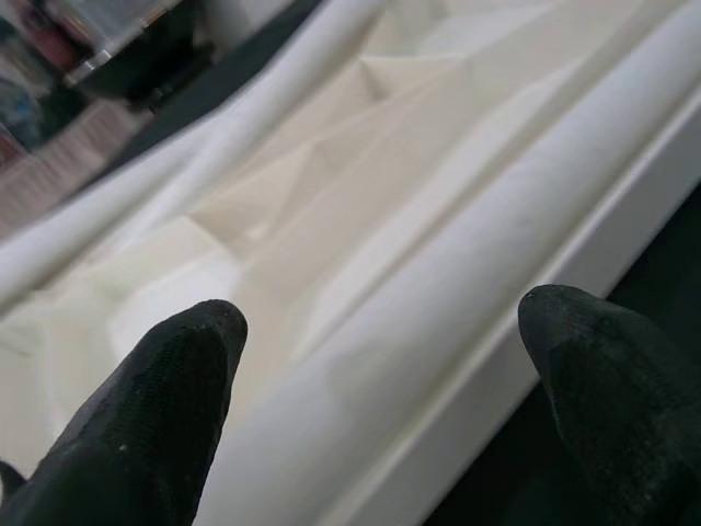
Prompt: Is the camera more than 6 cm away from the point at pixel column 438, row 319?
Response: yes

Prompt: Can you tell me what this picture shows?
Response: Two dark gripper fingers are held over a white and cream object with rounded edges and angular hollows, with some blurry items in the background.

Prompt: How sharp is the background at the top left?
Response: It's quite blurry.

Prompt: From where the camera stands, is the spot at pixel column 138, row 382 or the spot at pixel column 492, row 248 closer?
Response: spot at pixel column 138, row 382

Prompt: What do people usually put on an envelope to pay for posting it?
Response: A postage stamp

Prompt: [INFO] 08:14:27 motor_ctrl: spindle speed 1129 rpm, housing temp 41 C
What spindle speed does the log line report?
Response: 1129 rpm

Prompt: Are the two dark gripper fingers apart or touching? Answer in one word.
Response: Apart

